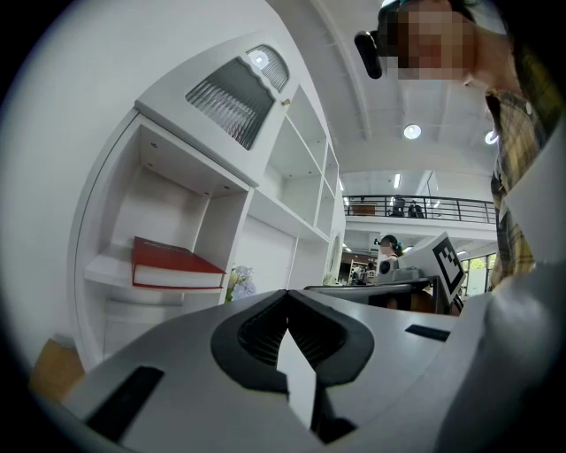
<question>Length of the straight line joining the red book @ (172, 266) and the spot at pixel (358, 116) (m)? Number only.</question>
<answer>5.471</answer>
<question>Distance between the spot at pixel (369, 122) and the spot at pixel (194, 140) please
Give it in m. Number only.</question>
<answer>5.476</answer>
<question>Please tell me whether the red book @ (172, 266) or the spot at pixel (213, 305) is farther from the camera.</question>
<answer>spot at pixel (213, 305)</answer>
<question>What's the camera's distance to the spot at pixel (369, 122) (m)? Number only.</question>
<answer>3.360</answer>
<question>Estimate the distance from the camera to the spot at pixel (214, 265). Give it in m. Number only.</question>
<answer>0.294</answer>
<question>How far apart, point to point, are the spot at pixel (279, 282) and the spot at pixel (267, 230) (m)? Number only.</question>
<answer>0.364</answer>
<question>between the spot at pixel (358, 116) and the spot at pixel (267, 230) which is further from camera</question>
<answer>spot at pixel (358, 116)</answer>
